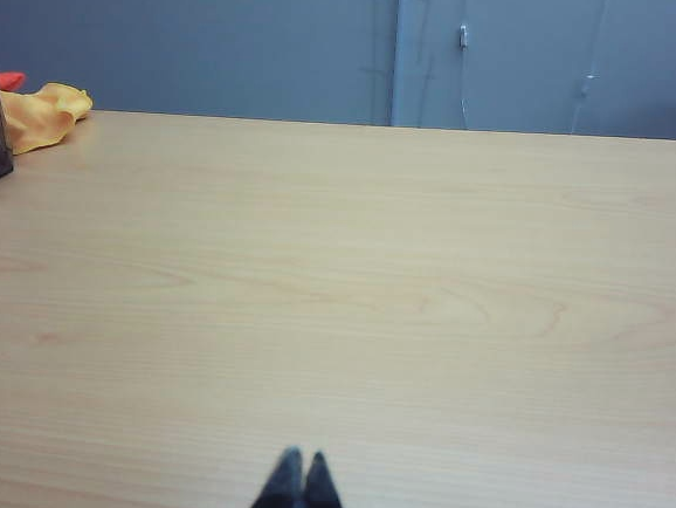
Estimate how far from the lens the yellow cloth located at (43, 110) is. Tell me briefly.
Somewhere near 64.9cm.
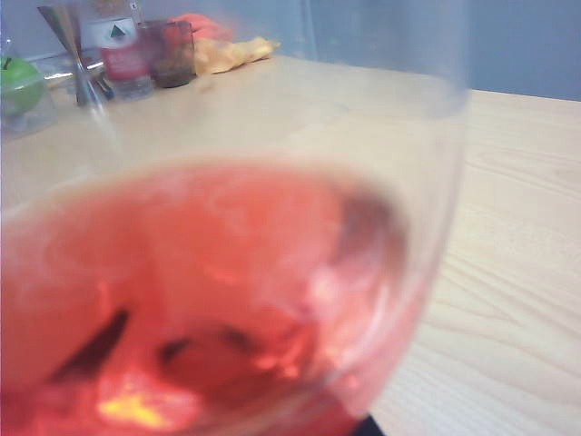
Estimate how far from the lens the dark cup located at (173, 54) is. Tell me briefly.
Somewhere near 77.0cm.
